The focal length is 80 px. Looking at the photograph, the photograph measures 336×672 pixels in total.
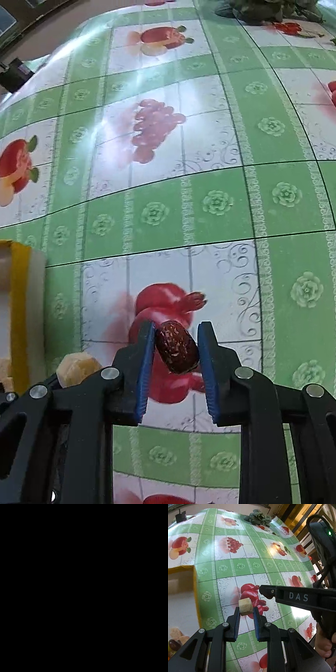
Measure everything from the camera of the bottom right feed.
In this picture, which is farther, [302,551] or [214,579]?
[302,551]

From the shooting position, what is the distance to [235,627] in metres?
0.072

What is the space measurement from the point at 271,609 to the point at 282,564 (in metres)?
0.186

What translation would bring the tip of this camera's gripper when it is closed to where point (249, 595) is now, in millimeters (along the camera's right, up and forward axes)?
(4, 18, 61)

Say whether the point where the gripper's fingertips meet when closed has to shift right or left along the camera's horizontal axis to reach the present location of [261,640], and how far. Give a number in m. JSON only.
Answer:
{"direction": "right", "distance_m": 0.019}

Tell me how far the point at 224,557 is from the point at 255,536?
203 millimetres

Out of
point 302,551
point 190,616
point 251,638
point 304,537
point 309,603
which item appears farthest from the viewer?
point 304,537

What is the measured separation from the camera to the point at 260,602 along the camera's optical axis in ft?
0.634

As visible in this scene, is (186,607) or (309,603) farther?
(186,607)

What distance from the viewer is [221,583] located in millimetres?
177

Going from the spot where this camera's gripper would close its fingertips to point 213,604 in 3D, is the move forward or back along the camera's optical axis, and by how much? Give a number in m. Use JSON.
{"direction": "forward", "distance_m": 0.023}

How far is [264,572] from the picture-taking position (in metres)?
0.233

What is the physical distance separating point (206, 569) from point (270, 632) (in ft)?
0.641

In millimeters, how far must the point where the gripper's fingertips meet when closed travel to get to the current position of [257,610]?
31

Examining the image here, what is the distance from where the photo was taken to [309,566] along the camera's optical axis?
0.367 meters

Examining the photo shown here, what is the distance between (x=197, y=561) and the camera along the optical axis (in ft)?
0.569

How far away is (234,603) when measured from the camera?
170mm

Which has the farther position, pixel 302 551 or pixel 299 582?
pixel 302 551

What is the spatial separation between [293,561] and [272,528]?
0.326 meters

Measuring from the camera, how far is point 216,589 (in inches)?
6.61

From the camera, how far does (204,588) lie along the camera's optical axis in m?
0.159

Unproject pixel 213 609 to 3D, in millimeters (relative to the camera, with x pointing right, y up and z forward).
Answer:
(-81, -45, 149)

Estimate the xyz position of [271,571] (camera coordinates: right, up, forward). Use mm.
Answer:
(62, 53, 246)

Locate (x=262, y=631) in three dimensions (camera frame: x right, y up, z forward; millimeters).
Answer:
(11, -43, 70)

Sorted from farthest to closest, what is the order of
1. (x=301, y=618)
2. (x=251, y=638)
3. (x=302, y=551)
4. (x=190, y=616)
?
(x=302, y=551) → (x=301, y=618) → (x=251, y=638) → (x=190, y=616)

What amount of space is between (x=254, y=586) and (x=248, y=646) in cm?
14.8

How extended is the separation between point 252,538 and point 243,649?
0.382 meters
